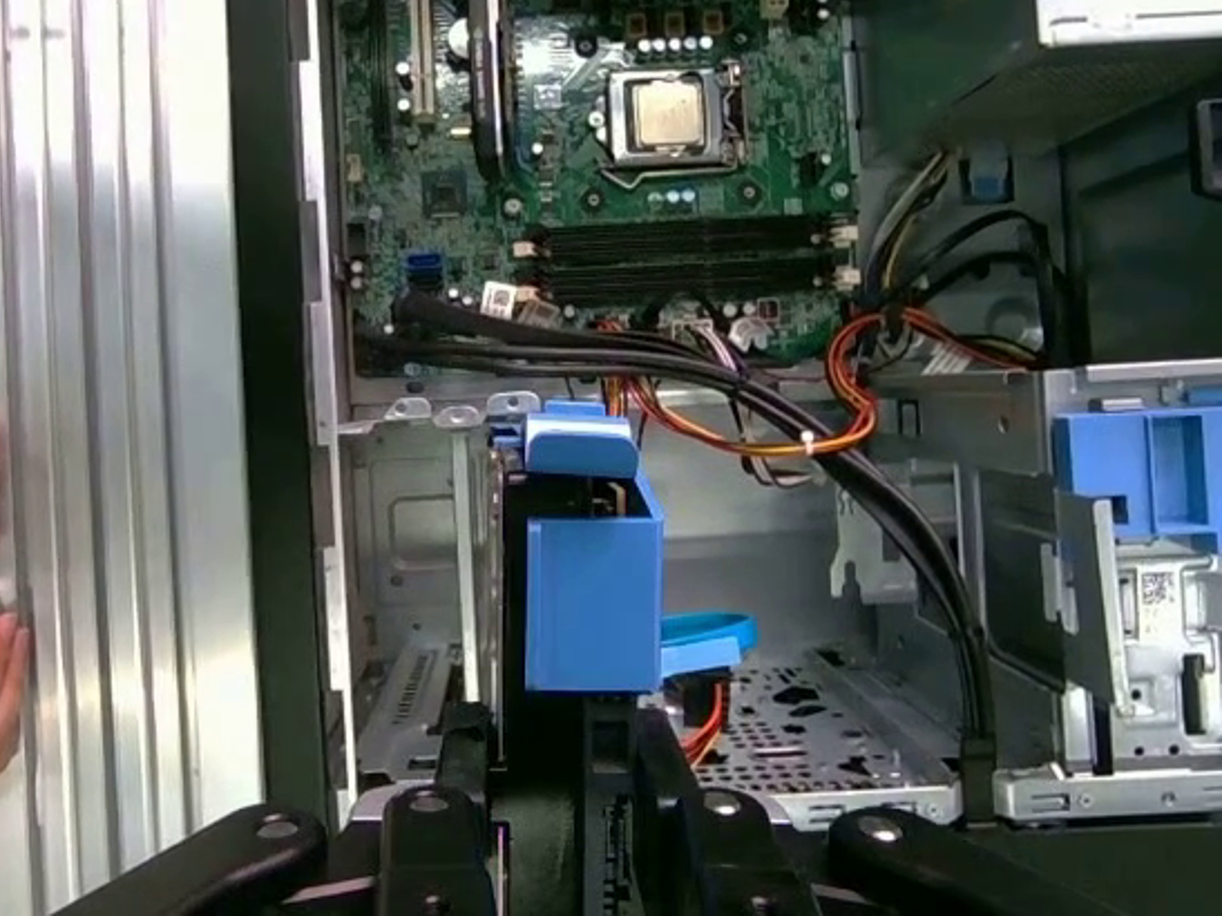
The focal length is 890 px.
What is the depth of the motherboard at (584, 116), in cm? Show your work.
True size ≈ 24.3 cm
Edge pixels: (340, 124), (844, 108)
Size in pixels = √((844 − 340)² + (124 − 108)²) = 504 px
Distance = focal length × true size ÷ size in pixels = 890 × 24.3 ÷ 504 = 42.9 cm
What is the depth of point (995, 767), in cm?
27.8
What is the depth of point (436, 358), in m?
0.367
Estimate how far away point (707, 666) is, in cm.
29.0
